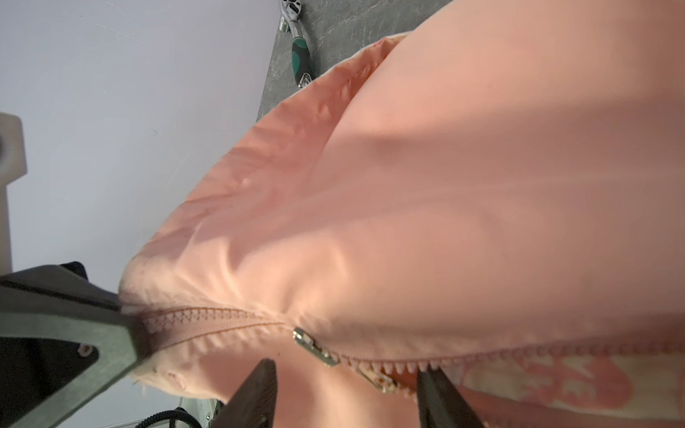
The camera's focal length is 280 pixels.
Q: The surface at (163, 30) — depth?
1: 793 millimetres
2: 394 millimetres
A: 2
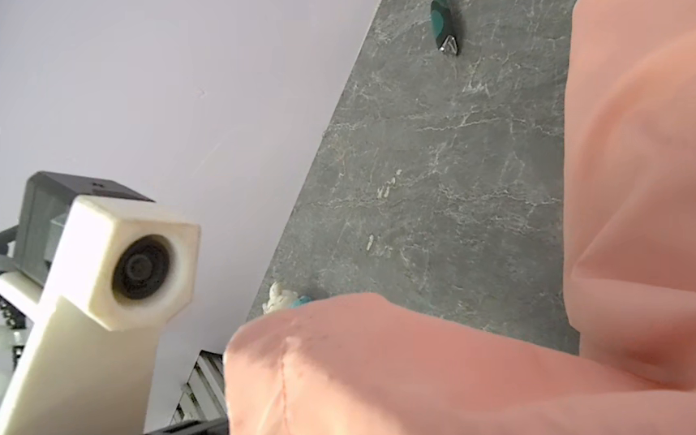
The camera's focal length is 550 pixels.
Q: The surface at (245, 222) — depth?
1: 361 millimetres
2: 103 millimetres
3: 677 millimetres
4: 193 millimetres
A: 3
